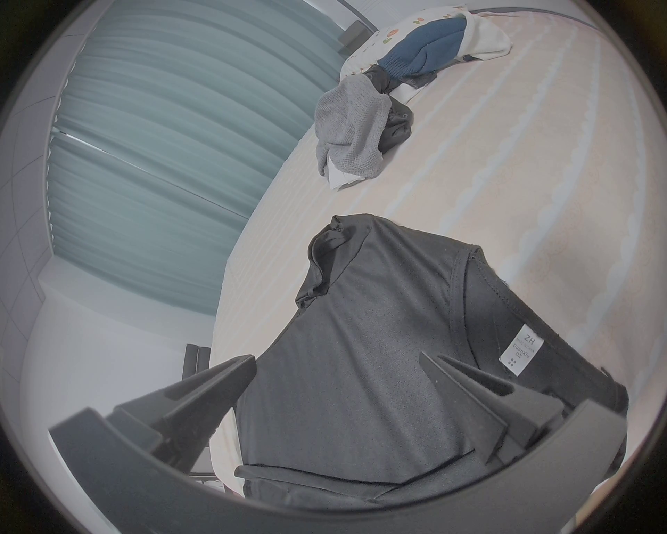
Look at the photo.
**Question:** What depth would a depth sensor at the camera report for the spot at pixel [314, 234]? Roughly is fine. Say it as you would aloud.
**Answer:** thirty-five centimetres

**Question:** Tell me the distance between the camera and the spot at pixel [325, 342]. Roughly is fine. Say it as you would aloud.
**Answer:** twenty-two centimetres

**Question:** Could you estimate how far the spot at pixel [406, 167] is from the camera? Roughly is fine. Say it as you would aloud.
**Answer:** twenty-three centimetres

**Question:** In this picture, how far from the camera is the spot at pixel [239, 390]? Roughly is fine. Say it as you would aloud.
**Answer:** seven centimetres

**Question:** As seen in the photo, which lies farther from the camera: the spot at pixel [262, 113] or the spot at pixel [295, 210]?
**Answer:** the spot at pixel [262, 113]

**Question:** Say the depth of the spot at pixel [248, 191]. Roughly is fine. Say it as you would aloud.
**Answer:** one hundred thirty-two centimetres

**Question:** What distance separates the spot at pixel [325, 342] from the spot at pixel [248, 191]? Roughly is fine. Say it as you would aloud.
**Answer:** one hundred forty-seven centimetres

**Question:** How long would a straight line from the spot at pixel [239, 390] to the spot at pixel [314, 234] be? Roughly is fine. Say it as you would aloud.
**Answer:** thirty-one centimetres

